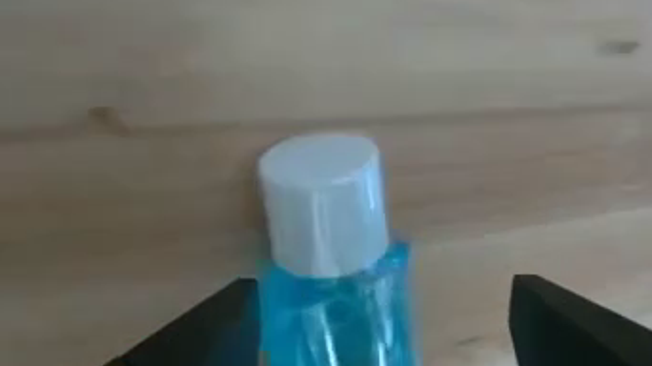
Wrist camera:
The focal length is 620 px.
Q: If the gripper were to line up with the white cap at x=321, y=168, would it shift left or right? Return JSON.
A: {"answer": "left"}
Q: How far should the end effector advance along its axis to be level with the white cap at x=321, y=168, in centimeters? Return JSON.
A: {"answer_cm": 1.1}
Q: Tell me whether the white cap at x=321, y=168 is above or below the gripper axis in the wrist view, and how far. (in centimeters) Return JSON. Use signs: + is up.
A: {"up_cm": 1.9}
